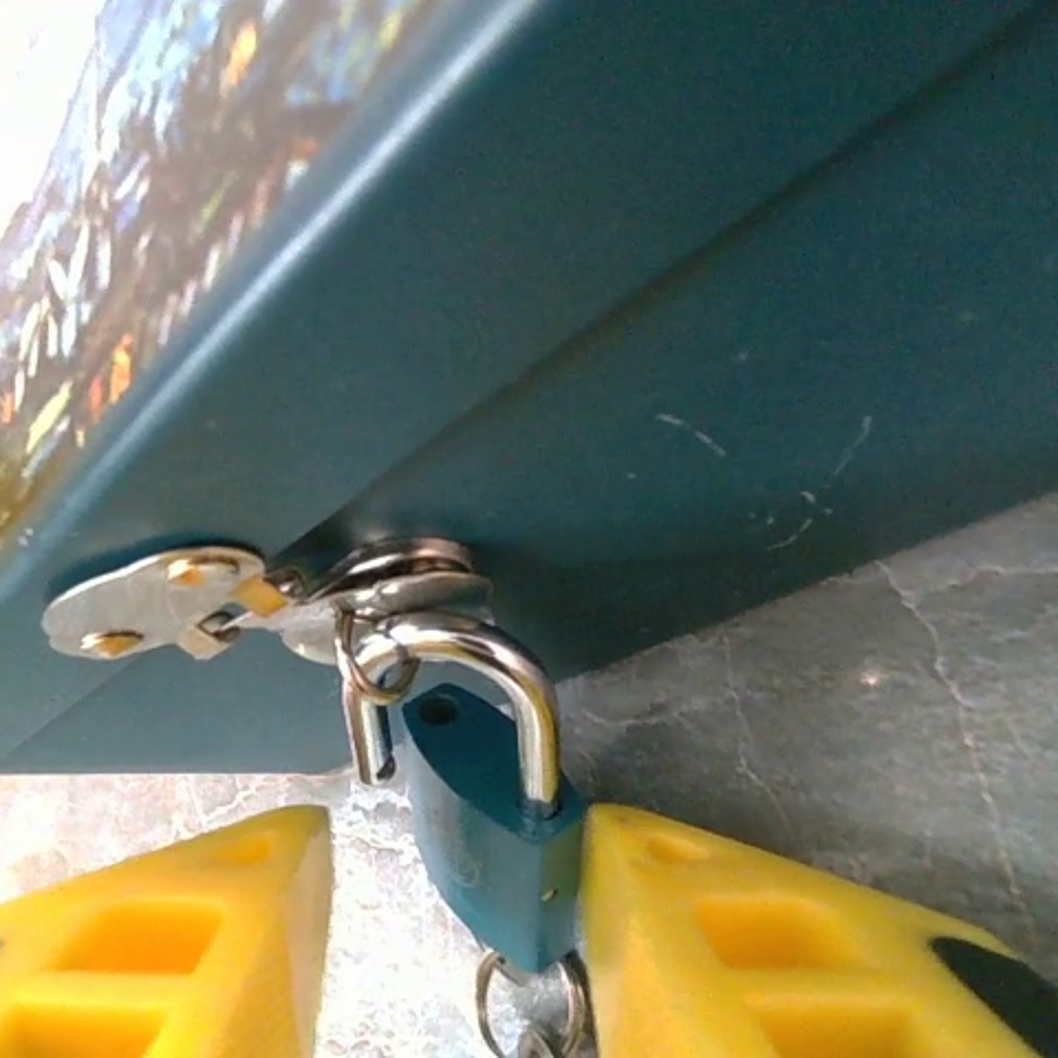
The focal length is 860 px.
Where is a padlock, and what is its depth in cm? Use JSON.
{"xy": [499, 849], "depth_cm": 8.7}
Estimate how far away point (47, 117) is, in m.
0.076
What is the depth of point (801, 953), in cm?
6.9
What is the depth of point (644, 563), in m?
0.079
